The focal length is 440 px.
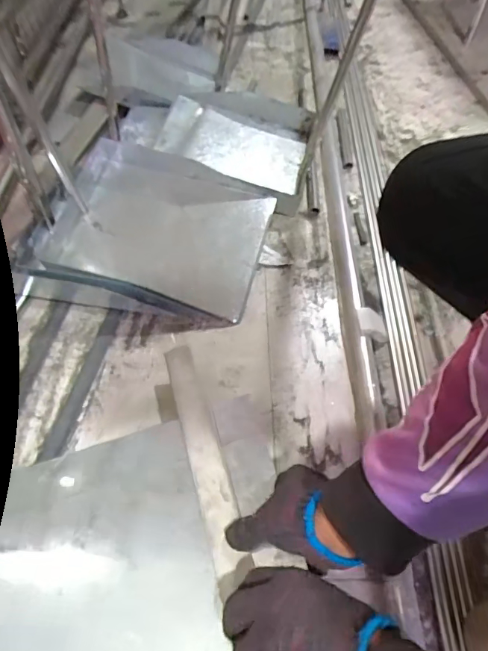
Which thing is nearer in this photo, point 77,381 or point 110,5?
point 77,381

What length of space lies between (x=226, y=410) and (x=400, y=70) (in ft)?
3.613

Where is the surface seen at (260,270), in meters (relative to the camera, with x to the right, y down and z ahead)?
(0.028, -0.092, 0.737)

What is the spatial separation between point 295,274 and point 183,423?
12.74 inches

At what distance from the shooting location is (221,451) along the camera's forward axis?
19.83 inches

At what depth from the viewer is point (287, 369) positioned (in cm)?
62.5

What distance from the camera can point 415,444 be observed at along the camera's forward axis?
300 mm

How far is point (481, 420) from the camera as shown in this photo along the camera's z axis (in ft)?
0.859

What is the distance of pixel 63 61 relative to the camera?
123.1 centimetres

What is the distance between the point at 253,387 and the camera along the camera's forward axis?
60.5cm

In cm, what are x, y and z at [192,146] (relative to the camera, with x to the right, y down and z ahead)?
(-10.3, -35.6, 87.2)

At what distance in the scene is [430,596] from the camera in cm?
46.4

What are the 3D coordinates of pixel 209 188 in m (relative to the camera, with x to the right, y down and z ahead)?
(-0.060, -0.238, 0.760)

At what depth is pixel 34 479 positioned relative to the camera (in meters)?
0.517

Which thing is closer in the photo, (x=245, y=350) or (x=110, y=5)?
(x=245, y=350)

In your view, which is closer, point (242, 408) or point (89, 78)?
point (242, 408)

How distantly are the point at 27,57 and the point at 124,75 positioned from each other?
0.849 feet

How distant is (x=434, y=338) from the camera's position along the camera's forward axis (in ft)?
2.183

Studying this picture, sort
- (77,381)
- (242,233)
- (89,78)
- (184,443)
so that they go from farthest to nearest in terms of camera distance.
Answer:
(89,78) > (242,233) > (77,381) > (184,443)

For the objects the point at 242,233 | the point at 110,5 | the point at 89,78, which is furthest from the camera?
the point at 110,5

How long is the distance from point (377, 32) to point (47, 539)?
5.038 feet

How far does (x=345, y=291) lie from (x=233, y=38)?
1077mm

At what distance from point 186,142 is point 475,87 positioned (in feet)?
2.554
